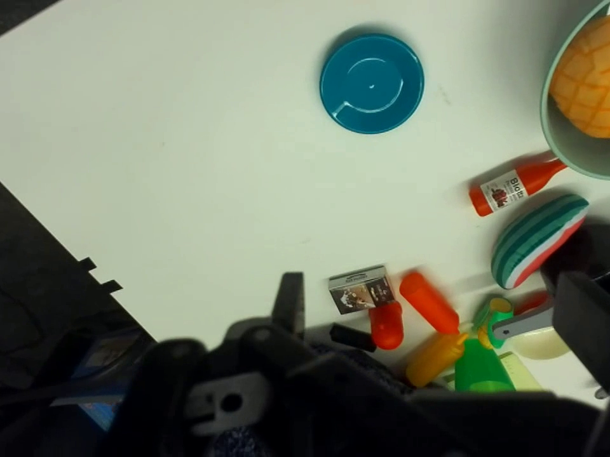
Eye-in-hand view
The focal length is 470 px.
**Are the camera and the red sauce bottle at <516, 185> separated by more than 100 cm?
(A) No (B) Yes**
(A)

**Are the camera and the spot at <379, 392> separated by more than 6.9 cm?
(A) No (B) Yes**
(B)

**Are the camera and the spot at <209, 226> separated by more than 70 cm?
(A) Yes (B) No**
(B)

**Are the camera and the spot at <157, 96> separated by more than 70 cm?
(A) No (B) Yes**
(A)

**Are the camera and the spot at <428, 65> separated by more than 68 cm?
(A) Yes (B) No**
(B)

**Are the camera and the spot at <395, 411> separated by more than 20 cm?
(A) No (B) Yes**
(A)

